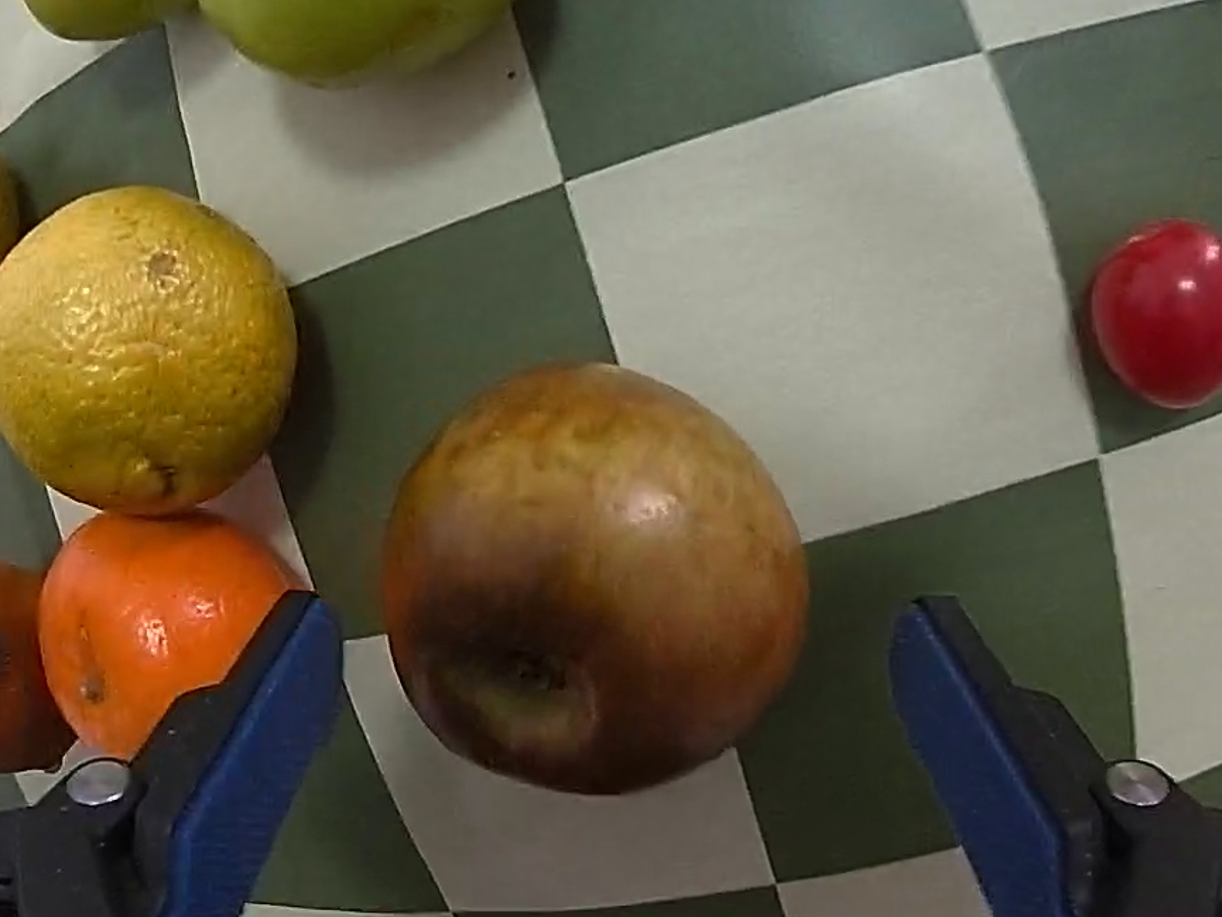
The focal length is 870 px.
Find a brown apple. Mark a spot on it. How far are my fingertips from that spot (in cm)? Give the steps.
Where the fingertips would meet: at (620, 614), depth ≈ 12.9 cm
Brown apple: at (596, 574), depth ≈ 10.1 cm
Forward = object depth − fingertip depth = 10.1 − 12.9 = -2.8 cm
Right of the fingertips ≈ -0.3 cm
Down from the fingertips ≈ -1.3 cm
Straight-line distance = √(forward² + right² + down²) = √((-2.8)² + (-0.3)² + (-1.3)²) = 3.1 cm
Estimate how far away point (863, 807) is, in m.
0.158
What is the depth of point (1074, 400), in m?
0.141
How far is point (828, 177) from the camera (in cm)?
14.5
